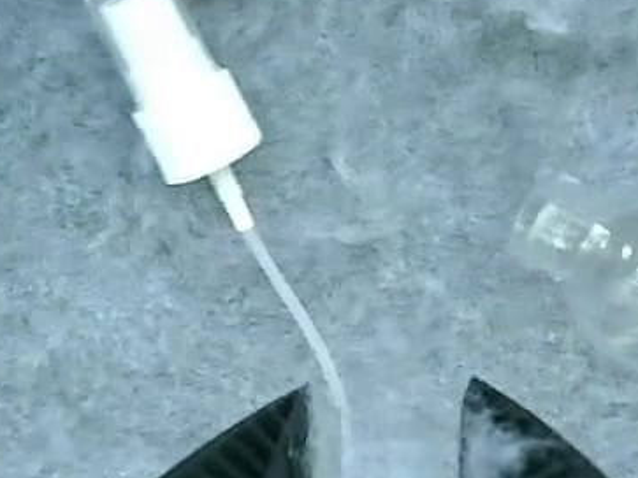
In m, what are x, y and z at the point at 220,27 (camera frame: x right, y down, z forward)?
(-0.021, -0.045, 0.174)

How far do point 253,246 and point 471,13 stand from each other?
0.073 meters

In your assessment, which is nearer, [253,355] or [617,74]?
[617,74]

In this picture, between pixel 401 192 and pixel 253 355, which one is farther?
pixel 253 355

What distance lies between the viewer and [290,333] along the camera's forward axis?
20.2 centimetres

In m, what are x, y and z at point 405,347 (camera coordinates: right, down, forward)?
(0.022, 0.028, 0.201)

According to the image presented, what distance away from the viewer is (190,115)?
163mm

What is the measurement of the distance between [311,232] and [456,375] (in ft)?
0.176

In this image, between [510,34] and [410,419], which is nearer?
[510,34]

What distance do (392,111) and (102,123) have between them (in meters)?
0.066

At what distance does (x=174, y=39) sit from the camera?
162 millimetres

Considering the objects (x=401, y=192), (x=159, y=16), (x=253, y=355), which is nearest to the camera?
(x=159, y=16)

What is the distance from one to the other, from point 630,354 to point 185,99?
0.124 m

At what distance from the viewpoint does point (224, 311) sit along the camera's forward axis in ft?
0.662

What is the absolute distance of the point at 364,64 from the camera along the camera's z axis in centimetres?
17.4

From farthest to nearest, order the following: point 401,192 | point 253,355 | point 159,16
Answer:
point 253,355, point 401,192, point 159,16

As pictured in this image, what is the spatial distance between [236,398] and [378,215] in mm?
65

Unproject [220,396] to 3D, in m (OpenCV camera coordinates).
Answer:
(-0.027, 0.042, 0.212)

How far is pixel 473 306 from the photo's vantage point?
195 millimetres

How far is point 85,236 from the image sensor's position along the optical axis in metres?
0.197

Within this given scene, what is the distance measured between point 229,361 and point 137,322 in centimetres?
2.6

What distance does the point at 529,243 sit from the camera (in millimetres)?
187

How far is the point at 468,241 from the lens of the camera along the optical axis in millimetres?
188
